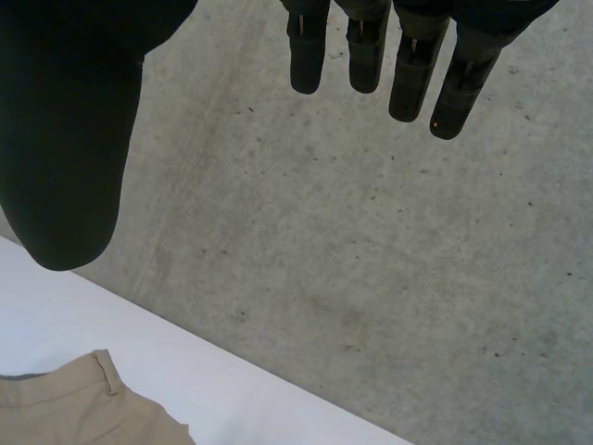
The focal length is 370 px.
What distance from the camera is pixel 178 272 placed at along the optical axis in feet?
2.261

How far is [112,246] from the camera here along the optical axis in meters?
0.704

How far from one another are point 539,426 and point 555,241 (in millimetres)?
322

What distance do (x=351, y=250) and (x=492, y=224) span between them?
0.788ft

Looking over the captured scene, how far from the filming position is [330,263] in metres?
0.652

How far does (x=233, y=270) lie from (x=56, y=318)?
28.7cm

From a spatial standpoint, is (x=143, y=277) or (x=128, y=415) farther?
(x=143, y=277)

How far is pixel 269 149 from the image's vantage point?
65.6 cm

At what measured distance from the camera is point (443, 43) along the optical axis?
1.986 ft

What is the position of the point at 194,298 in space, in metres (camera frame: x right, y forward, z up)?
(-0.187, 0.688, -0.150)

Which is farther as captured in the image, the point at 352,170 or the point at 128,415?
the point at 352,170

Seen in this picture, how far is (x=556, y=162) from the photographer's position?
594mm

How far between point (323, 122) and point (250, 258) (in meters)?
0.275

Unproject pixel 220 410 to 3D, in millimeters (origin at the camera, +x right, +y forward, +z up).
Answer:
(-104, 514, -270)

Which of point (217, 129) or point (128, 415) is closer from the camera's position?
point (128, 415)

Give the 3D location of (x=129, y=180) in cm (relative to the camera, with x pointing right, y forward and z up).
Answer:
(-31.2, 69.3, 7.4)

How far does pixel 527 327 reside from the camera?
0.615 metres

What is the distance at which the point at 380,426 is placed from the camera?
0.655 m

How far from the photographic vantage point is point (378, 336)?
0.648 m

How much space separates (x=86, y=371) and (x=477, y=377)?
60.6 centimetres

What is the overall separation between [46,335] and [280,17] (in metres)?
0.629
